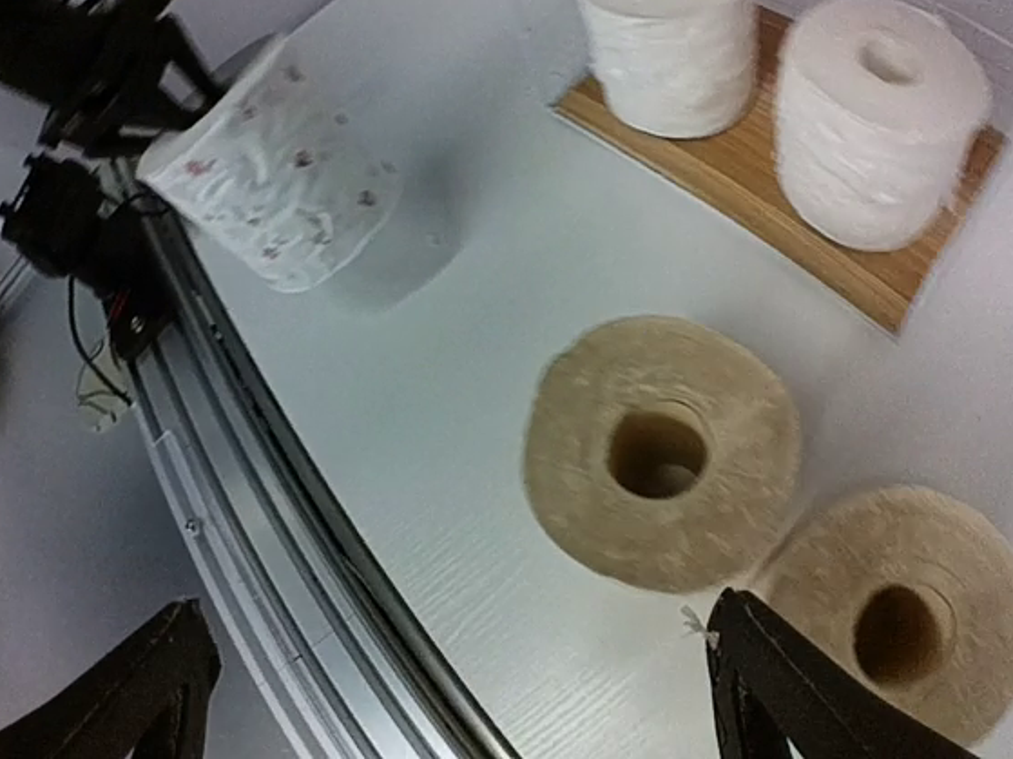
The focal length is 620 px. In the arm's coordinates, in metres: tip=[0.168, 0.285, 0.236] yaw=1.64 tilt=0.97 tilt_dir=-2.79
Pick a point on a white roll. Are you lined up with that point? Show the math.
White roll: pixel (885, 98)
Spot straight below the gripper: (630, 610)
Gap right in the picture ≈ 0.172 m
Gap up in the picture ≈ 0.208 m
Picture right, in the arm's axes = (cos(yaw), sin(yaw)) = (cos(1.64), sin(1.64)) = (-0.069, 0.998)
Picture up, in the arm's axes = (-sin(yaw), cos(yaw)) = (-0.998, -0.069)
Move = gap right × picture right + gap up × picture up = 0.172 × (-0.069, 0.998) + 0.208 × (-0.998, -0.069) = (-0.219, 0.157) m
New position = tip + move = (0.168, 0.285) + (-0.219, 0.157) = (-0.051, 0.442) m
Distance to move = √((-0.219)² + 0.157²) = 0.269 m
Lined up (within 0.02 m)? 0.269 ≥ 0.02, so no
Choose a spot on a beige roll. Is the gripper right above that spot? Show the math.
Beige roll: pixel (901, 578)
Spot straight below the gripper: (630, 610)
Gap right in the picture ≈ 0.114 m
Gap up in the picture ≈ -0.002 m
Picture right, in the arm's axes = (cos(yaw), sin(yaw)) = (cos(1.64), sin(1.64)) = (-0.069, 0.998)
Picture up, in the arm's axes = (-sin(yaw), cos(yaw)) = (-0.998, -0.069)
Move = gap right × picture right + gap up × picture up = 0.114 × (-0.069, 0.998) + (-0.002) × (-0.998, -0.069) = (-0.006, 0.114) m
New position = tip + move = (0.168, 0.285) + (-0.006, 0.114) = (0.162, 0.399) m
Distance to move = √((-0.006)² + 0.114²) = 0.114 m
Lined up (within 0.02 m)? 0.114 ≥ 0.02, so no
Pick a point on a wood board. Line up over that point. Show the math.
Wood board: pixel (723, 169)
Spot straight below the gripper: (630, 610)
Gap right in the picture ≈ 0.095 m
Gap up in the picture ≈ 0.258 m
Picture right, in the arm's axes = (cos(yaw), sin(yaw)) = (cos(1.64), sin(1.64)) = (-0.069, 0.998)
Picture up, in the arm's axes = (-sin(yaw), cos(yaw)) = (-0.998, -0.069)
Move = gap right × picture right + gap up × picture up = 0.095 × (-0.069, 0.998) + 0.258 × (-0.998, -0.069) = (-0.264, 0.077) m
New position = tip + move = (0.168, 0.285) + (-0.264, 0.077) = (-0.096, 0.362) m
Distance to move = √((-0.264)² + 0.077²) = 0.275 m
Lined up already (within 0.02 m)? 0.275 ≥ 0.02, so no
